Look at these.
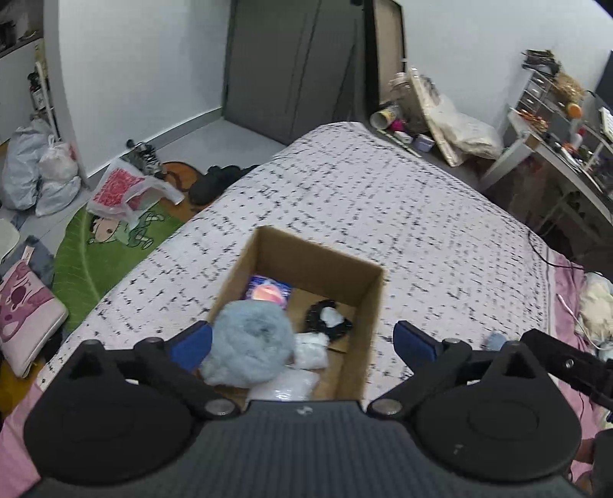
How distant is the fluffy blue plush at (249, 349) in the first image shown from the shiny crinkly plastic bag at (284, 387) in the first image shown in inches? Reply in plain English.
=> Estimated: 2.7 in.
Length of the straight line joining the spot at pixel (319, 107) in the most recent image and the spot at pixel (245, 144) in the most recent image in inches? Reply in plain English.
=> Best guess: 17.3 in.
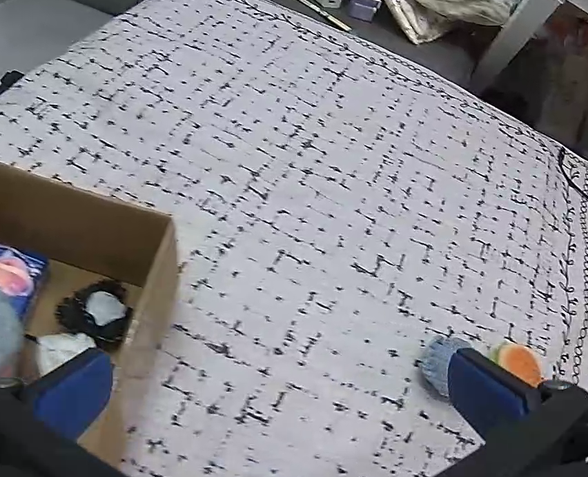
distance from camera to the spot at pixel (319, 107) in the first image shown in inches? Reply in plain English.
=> The camera is 49.3 in from the spot at pixel (319, 107) in the first image shown.
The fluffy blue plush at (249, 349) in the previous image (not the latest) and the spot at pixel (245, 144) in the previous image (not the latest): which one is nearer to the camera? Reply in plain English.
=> The fluffy blue plush at (249, 349) in the previous image (not the latest).
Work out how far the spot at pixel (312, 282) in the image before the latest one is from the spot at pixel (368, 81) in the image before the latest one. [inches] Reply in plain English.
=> 28.0 in
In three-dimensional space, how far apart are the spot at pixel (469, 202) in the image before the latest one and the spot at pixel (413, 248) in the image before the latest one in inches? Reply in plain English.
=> Just about 10.7 in.
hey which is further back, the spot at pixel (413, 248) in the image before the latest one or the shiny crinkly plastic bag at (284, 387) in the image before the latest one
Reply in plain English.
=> I'd go with the spot at pixel (413, 248) in the image before the latest one.
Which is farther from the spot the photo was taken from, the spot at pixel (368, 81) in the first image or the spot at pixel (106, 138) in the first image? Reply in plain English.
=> The more distant is the spot at pixel (106, 138) in the first image.
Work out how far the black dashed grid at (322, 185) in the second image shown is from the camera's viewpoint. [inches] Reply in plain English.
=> That's 19.8 in.
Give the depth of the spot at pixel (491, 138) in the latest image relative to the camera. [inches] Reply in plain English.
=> About 24.7 in from the camera.
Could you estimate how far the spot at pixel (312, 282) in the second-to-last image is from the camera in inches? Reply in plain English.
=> About 14.3 in.
